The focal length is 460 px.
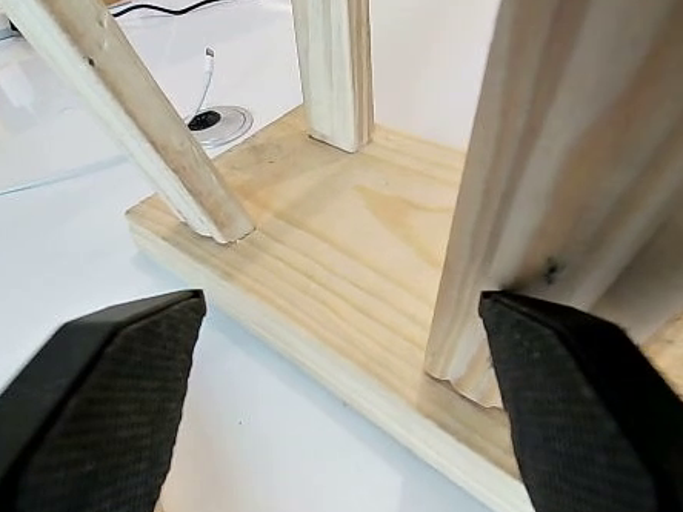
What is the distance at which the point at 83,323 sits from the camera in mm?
71

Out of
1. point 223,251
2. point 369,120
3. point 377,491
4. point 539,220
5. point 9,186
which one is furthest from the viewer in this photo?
point 9,186

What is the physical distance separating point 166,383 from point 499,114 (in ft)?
0.239

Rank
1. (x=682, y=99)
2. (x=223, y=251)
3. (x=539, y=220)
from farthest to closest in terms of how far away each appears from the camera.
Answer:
(x=223, y=251)
(x=539, y=220)
(x=682, y=99)

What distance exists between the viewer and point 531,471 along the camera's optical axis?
0.075 meters

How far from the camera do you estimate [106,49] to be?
147 mm

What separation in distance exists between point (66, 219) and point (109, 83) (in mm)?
161

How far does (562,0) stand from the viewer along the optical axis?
63 mm

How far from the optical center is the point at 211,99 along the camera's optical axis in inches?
14.82

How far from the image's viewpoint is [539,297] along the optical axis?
3.62 inches

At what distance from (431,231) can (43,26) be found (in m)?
0.150

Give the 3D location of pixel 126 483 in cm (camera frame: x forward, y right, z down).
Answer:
(6.7, -3.1, 3.3)

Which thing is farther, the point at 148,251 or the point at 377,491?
the point at 148,251

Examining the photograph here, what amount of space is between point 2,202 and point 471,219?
32.6 cm

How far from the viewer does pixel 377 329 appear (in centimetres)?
16.5

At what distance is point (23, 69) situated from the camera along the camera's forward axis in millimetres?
488

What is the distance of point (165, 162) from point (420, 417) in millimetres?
128

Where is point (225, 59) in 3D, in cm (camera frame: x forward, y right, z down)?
(43.4, -10.7, -18.0)

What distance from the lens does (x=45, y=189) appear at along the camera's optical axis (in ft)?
1.011

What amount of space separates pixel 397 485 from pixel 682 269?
0.109 meters

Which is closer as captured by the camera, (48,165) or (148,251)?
(148,251)

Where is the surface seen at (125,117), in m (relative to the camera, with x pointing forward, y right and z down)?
(0.160, -0.074, -0.047)

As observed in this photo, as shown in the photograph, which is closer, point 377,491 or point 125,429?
point 125,429
